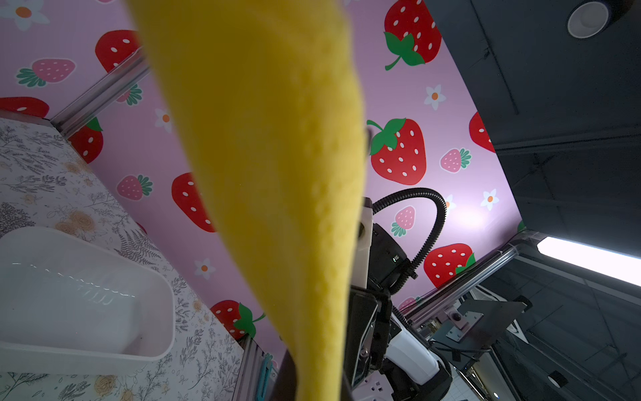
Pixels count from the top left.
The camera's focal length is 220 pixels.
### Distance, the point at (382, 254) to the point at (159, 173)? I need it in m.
~0.621m

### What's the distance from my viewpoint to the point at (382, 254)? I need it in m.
~0.278m

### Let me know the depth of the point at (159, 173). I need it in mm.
~613mm

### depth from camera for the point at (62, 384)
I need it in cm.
~28.9cm

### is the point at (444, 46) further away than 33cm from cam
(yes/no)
Yes

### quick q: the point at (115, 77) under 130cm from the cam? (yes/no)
Yes

